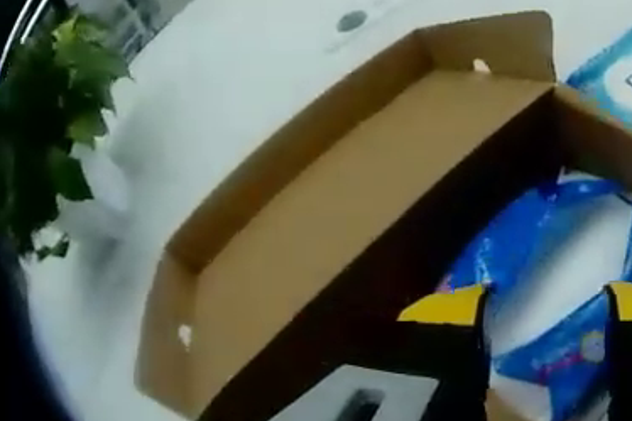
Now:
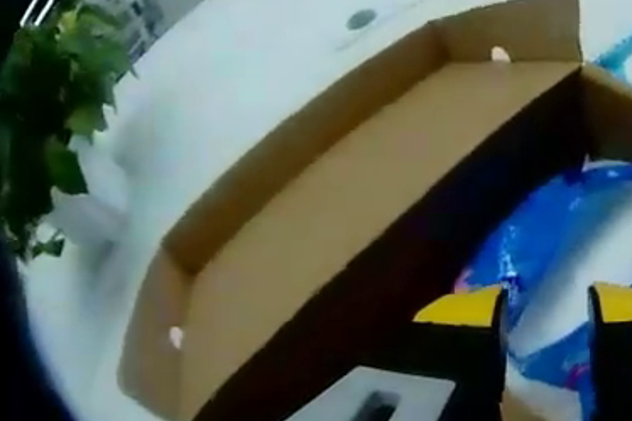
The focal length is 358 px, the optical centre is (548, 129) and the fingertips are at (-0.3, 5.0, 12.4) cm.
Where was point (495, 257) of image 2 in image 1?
[472, 265]
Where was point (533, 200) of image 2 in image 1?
[508, 211]
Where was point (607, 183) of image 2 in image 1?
[578, 198]
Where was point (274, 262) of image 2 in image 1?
[276, 265]
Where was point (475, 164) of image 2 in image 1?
[457, 178]
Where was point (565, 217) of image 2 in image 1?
[537, 229]
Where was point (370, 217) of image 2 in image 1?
[363, 224]
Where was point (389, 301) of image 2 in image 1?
[378, 302]
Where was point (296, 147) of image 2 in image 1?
[291, 154]
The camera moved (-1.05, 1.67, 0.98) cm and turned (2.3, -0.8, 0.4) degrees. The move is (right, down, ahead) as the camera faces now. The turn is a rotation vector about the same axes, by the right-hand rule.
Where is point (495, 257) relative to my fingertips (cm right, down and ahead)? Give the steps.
Same point in image 1: (472, 265)
Lens distortion: too large to triangulate
Depth ≈ 15.3 cm
Right of the camera ≈ -2.4 cm
Down from the camera ≈ 5.8 cm
Offset = (right, down, depth) − fingertips = (-2.4, 5.8, 15.3) − (-0.3, 5.0, 12.4) = (-2.1, 0.8, 2.9) cm
If I closed now, would that point be between the fingertips? no
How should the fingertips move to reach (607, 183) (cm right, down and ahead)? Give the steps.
Same point in image 1: (578, 198)
Lens distortion: small
Corrected for the turn = (578, 198) rotated by (-2.3, 0.8, -0.4) degrees = (584, 213)
Parallax in y = 213 − 183 = 30 px
Pixels from centre = 213 − 129 = 84 px
Depth = (focal length × move down − pixels from centre × move ahead) ÷ parallax = (358 × 1.67 − 84 × 0.98) ÷ 30 = (597.86 − 82.32) ÷ 30 = 515.54 ÷ 30 = 17.2 cm
Right of the camera = (x − centre x) × depth ÷ focal length = (607 − 548) × 17.2 ÷ 358 = 2.8 cm
Down from the camera = (y − centre y) × depth ÷ focal length = (183 − 129) × 17.2 ÷ 358 = 2.6 cm
Offset = (right, down, depth) − fingertips = (2.8, 2.6, 17.2) − (-0.3, 5.0, 12.4) = (3.1, -2.4, 4.8) cm
If I closed now, would that point be between the fingertips? no
